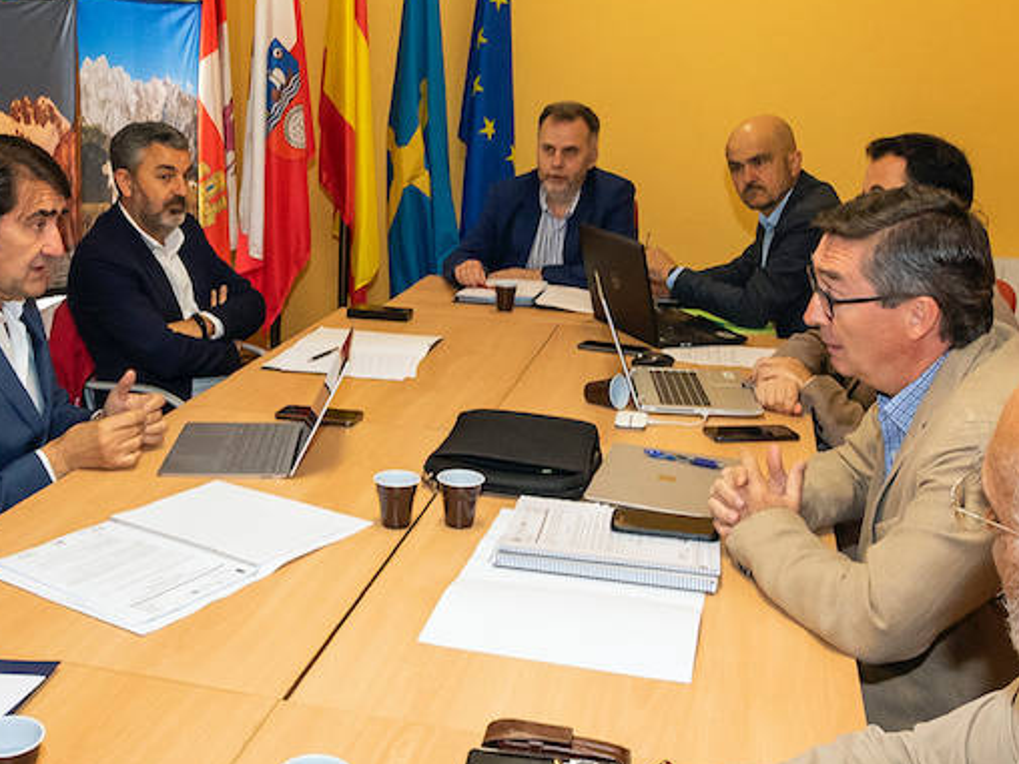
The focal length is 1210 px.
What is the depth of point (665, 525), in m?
2.053
